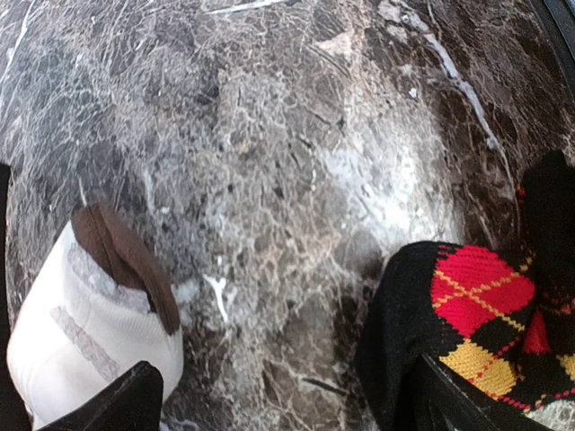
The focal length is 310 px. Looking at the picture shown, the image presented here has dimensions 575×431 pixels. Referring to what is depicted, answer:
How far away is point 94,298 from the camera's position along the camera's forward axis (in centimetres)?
10.0

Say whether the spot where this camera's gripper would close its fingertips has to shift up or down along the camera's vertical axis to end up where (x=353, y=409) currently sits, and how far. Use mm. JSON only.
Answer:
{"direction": "down", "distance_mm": 17}

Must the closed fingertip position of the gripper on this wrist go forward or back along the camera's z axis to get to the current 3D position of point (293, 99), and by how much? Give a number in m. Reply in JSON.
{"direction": "forward", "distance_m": 0.019}

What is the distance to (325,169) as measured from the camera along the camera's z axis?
107mm

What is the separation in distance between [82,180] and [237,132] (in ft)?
0.240

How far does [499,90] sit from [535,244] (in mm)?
69

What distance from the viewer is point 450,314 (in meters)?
0.090

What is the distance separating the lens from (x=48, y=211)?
0.383ft

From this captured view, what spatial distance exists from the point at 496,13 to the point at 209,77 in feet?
0.496

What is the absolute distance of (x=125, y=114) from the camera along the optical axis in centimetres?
11.8

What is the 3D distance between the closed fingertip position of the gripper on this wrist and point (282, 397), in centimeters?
1.3

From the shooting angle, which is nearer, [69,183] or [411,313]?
[411,313]

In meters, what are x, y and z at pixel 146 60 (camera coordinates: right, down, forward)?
(-0.061, -0.072, 0.121)

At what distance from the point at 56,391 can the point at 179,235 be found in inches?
3.44

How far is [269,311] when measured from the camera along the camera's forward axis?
0.339 ft

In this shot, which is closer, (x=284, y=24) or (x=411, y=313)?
(x=411, y=313)

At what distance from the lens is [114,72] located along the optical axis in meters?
0.122

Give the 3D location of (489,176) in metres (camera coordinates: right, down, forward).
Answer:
(0.082, -0.016, 0.101)

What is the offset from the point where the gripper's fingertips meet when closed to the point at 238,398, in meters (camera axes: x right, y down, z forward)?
(-0.018, 0.013, 0.008)

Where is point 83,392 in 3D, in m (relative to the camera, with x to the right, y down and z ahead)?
(-0.078, 0.070, 0.091)

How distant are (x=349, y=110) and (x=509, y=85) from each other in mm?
81

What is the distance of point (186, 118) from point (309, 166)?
52 millimetres

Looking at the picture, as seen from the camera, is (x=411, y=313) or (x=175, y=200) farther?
(x=175, y=200)

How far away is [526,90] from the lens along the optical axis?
0.103 metres

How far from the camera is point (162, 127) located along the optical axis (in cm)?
11.5
